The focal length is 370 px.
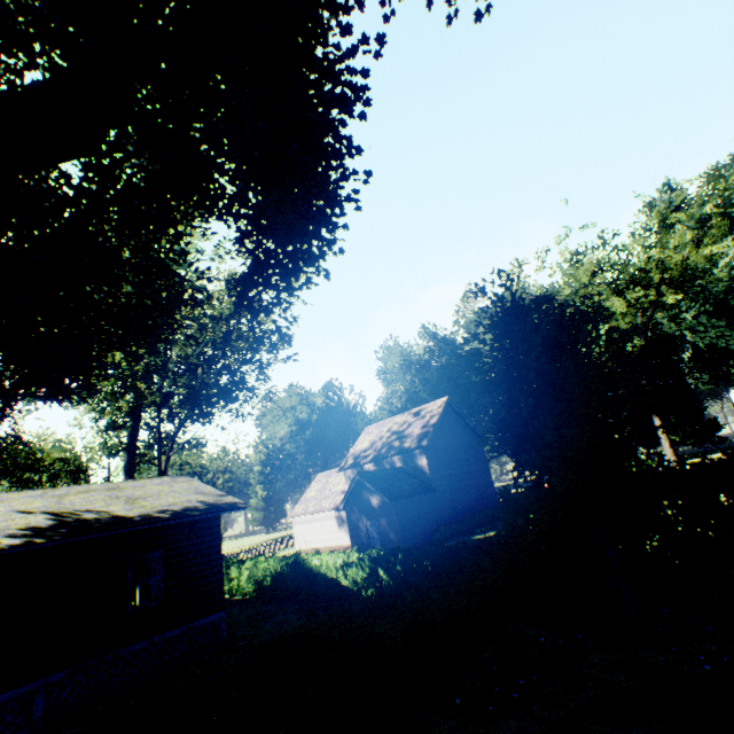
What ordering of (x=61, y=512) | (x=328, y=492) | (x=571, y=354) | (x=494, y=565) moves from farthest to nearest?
(x=328, y=492) → (x=61, y=512) → (x=494, y=565) → (x=571, y=354)

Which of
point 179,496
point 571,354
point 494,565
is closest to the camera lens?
point 571,354

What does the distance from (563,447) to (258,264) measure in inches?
438

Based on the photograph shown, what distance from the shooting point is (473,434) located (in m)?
37.3

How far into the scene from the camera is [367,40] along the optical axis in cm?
951

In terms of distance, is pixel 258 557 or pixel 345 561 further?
pixel 258 557

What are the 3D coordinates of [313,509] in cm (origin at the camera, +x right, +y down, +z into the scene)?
(-576, 1542, 3962)

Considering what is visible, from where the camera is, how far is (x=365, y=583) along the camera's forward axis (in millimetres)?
14617

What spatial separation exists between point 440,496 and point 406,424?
7.94 m

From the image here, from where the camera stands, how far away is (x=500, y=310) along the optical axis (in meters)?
10.1

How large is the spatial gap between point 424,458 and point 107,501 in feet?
73.1

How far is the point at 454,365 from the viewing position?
11.0 meters

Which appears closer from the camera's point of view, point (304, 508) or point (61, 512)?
point (61, 512)

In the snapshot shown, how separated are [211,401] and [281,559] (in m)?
13.0

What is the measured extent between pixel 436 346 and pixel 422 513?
52.3 metres

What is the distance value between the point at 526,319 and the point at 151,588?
69.5 ft

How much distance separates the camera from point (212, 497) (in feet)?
49.0

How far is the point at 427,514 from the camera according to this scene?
28.0 m

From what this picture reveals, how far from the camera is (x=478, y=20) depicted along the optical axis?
7.14 metres

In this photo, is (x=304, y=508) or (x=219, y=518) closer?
(x=219, y=518)

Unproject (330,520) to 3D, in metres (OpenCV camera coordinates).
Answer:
(-3.70, 15.67, 37.56)

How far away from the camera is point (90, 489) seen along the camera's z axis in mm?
15266

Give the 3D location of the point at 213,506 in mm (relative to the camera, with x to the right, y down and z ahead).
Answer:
(-5720, 5206, 13711)
